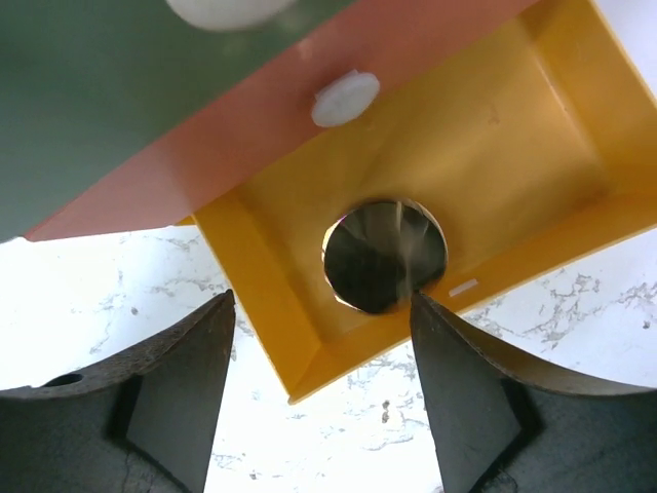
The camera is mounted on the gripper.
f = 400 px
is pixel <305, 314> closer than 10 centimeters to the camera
no
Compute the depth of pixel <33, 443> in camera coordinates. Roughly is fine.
5 centimeters
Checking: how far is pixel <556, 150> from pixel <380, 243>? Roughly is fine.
10 centimeters
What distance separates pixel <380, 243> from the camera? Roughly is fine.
21 centimeters
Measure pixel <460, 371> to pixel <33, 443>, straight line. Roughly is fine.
8 centimeters
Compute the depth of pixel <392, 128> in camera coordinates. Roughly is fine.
22 centimeters
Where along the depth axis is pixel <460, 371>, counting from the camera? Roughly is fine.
10 centimeters
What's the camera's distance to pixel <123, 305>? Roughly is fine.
27 centimeters
